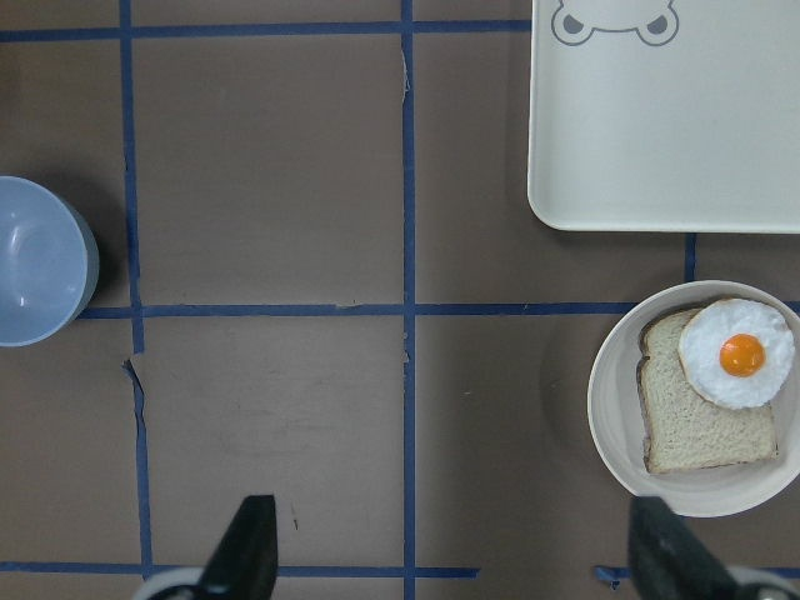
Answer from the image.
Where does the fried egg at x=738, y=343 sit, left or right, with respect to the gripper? Right.
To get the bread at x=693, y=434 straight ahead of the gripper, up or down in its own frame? Down.
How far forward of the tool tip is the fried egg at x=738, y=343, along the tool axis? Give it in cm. 31.1 cm.
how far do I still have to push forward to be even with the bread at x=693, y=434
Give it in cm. 31.8 cm.
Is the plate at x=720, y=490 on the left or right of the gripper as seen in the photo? Right.
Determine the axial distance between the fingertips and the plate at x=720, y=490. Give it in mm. 320 mm.
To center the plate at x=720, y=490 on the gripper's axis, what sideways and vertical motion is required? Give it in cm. 25.5 cm to the right, 14.0 cm down.
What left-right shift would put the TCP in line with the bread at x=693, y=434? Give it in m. 0.227 m to the right.
